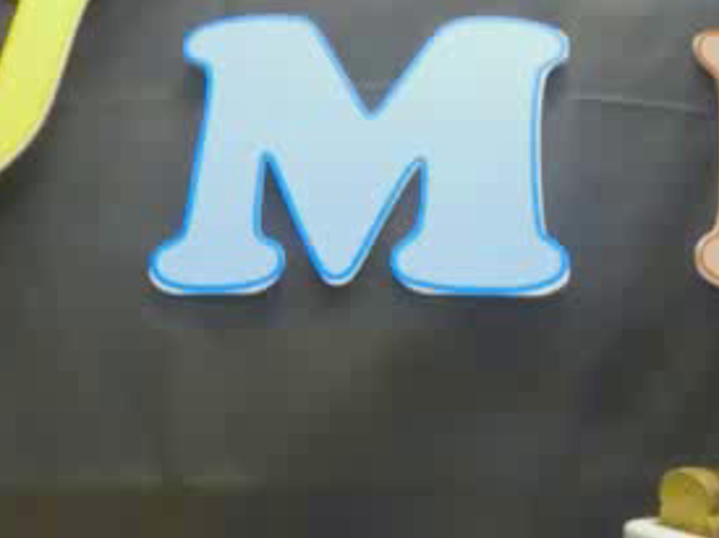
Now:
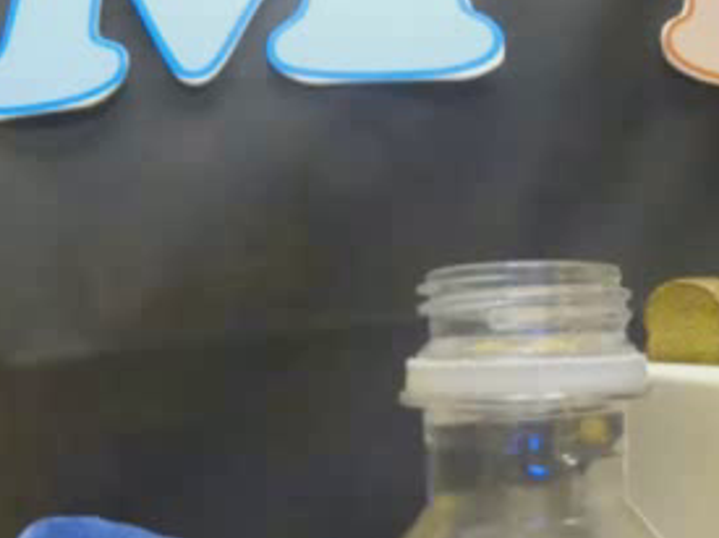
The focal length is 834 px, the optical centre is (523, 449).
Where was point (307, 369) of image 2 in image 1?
[401, 508]
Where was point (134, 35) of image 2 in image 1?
[288, 235]
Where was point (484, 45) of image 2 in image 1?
[555, 267]
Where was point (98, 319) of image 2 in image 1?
[255, 457]
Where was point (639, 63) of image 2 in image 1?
[679, 269]
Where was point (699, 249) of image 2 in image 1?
[718, 427]
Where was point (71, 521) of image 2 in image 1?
out of view
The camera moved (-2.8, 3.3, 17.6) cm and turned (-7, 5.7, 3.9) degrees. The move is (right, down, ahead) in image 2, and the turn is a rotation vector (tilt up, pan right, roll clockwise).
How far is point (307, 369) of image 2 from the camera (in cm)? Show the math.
Same point in image 1: (401, 508)
Lens distortion: too large to triangulate
Depth ≈ 48.1 cm
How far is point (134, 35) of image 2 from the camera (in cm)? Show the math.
Same point in image 1: (288, 235)
Lens distortion: too large to triangulate
Depth ≈ 41.7 cm
